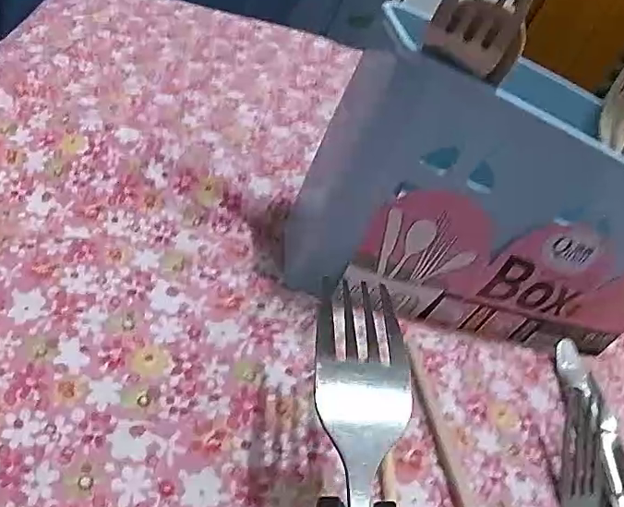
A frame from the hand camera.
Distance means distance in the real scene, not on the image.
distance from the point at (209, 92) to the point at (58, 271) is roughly 17.8 cm
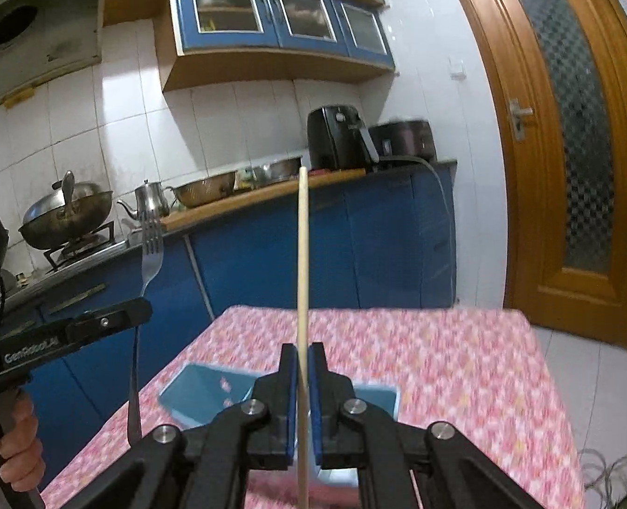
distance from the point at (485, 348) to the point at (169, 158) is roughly 113.1 cm
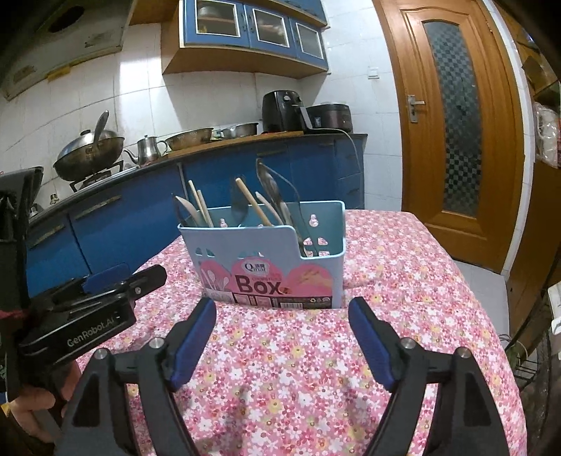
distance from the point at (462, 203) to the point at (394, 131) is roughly 64.5 cm
